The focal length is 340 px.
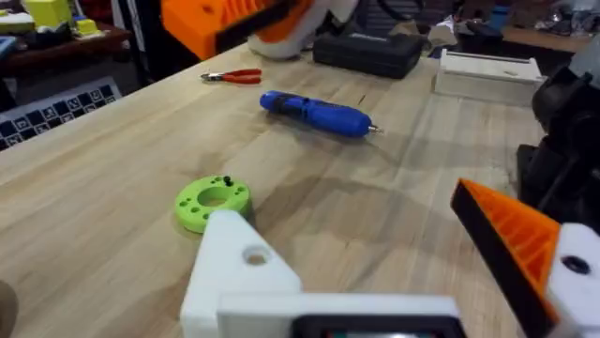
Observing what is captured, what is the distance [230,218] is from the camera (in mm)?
151

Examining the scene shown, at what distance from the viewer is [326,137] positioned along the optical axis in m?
0.56

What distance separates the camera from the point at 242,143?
0.55 metres

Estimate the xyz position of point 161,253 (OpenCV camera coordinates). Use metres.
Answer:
(-0.144, 0.086, 0.362)

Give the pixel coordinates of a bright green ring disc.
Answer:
(213, 199)

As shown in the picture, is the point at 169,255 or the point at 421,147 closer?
the point at 169,255

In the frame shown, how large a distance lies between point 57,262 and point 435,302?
384mm

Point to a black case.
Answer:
(366, 51)

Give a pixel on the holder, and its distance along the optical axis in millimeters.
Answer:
[239,273], 127 millimeters

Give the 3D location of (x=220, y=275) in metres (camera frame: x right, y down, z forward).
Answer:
(-0.028, 0.038, 0.126)

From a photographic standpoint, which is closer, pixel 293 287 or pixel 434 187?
pixel 293 287

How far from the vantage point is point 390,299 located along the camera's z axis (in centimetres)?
10.6

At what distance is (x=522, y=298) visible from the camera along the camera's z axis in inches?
5.94

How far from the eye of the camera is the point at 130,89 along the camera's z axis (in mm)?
2993

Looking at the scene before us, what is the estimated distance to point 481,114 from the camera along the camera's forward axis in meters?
0.64

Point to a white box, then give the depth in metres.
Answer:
(487, 75), 0.662 metres

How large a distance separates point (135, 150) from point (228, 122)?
158mm

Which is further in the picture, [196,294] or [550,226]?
[550,226]

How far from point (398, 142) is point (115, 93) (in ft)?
4.96

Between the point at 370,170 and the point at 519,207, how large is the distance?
12.77 inches

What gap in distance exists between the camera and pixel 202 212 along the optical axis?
1.257 ft

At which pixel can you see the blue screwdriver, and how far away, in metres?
(318,113), 0.557 metres
